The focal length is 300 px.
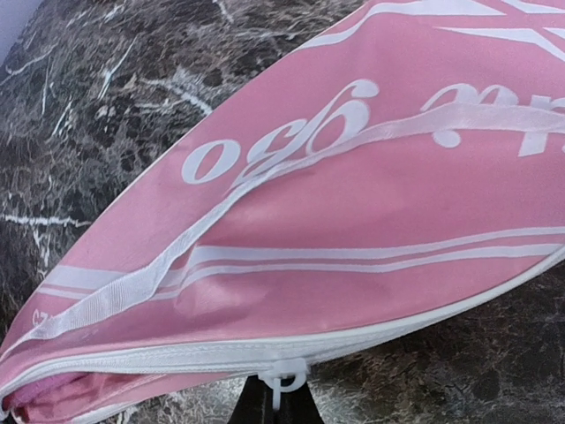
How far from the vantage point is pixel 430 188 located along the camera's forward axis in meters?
0.134

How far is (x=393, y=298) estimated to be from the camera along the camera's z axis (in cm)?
12.3

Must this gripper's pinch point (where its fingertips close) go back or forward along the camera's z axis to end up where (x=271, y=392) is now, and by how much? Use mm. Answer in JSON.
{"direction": "back", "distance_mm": 22}

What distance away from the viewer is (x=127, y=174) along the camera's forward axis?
0.646 feet

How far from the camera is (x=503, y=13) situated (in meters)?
0.139

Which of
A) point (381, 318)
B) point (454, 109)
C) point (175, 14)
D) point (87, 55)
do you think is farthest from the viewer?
point (87, 55)

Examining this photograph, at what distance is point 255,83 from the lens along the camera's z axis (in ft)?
0.588

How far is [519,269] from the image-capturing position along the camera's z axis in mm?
113

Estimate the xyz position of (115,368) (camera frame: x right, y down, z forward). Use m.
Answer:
(-0.097, 0.094, 0.149)

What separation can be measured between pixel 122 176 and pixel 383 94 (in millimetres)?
180

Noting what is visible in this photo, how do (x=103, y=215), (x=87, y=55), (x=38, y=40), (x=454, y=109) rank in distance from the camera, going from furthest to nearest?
(x=38, y=40), (x=87, y=55), (x=103, y=215), (x=454, y=109)

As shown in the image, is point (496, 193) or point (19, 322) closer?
point (496, 193)

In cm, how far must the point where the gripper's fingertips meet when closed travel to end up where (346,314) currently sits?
4.2

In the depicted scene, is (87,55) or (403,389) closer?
(403,389)

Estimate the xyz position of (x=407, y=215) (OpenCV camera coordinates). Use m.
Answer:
(0.063, 0.001, 0.134)

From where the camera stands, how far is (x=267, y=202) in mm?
154

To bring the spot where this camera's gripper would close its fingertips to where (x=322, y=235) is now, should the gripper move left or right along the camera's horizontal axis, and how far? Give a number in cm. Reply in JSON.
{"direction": "right", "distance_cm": 2.3}

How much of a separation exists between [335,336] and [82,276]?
0.565 ft

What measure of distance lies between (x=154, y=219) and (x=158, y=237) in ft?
0.041

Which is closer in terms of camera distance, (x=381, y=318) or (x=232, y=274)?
(x=381, y=318)

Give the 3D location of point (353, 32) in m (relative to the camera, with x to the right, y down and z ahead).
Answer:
(0.051, -0.116, 0.166)

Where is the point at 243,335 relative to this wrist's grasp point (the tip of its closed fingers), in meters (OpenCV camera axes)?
(-0.014, 0.002, 0.032)

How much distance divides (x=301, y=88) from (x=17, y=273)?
1.015 ft

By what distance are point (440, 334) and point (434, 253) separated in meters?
0.040

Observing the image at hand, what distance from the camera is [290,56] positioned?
17.7 centimetres

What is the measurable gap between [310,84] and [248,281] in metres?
0.117

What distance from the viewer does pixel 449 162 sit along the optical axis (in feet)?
0.441
